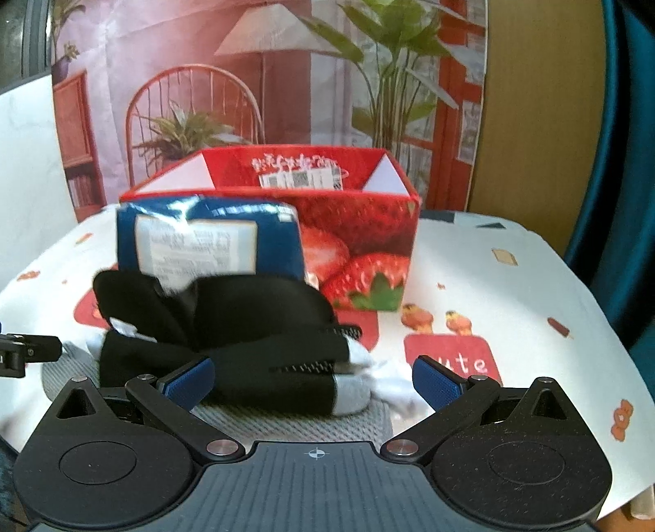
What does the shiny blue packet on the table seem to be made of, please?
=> Glossy plastic film
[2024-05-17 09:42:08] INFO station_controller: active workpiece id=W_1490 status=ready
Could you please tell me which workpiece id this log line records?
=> The log line records the workpiece id W_1490.
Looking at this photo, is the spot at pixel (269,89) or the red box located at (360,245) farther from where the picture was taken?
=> Ranking the spot at pixel (269,89) and the red box located at (360,245) by depth, the farther comes out as the spot at pixel (269,89).
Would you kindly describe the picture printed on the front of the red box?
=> It shows large red strawberries, one of them with green leaves.
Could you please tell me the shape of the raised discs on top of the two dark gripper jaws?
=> Round, like flat circles
